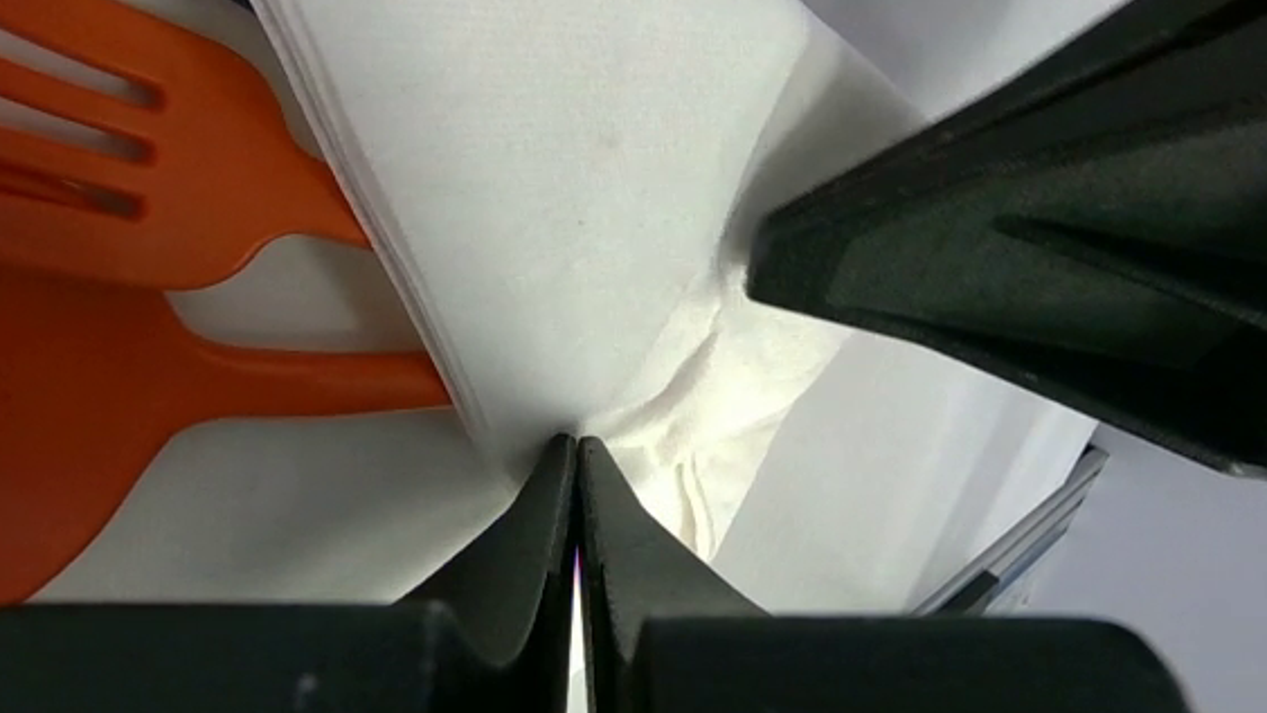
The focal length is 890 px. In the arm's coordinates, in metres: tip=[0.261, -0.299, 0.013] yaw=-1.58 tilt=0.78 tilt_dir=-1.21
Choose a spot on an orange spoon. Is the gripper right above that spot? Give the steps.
Orange spoon: at (25, 390)
Where the gripper would land: (569, 459)
Gap right in the image ≈ -0.068 m
Gap up in the image ≈ 0.050 m
Image right, in the arm's axes = (cos(yaw), sin(yaw)) = (cos(-1.58), sin(-1.58)) = (-0.009, -1.000)
Image up, in the arm's axes = (-sin(yaw), cos(yaw)) = (1.000, -0.009)
Move = gap right × image right + gap up × image up = -0.068 × (-0.009, -1.000) + 0.050 × (1.000, -0.009) = (0.051, 0.068) m
New position = tip + move = (0.261, -0.299) + (0.051, 0.068) = (0.312, -0.231) m
Distance to move = √(0.051² + 0.068²) = 0.085 m
Lined up (within 0.02 m)? 0.085 ≥ 0.02, so no
